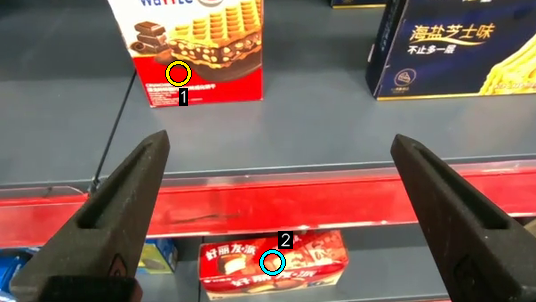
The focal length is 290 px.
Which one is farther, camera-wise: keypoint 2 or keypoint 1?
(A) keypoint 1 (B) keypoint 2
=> B
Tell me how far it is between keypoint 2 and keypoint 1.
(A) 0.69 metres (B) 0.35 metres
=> B
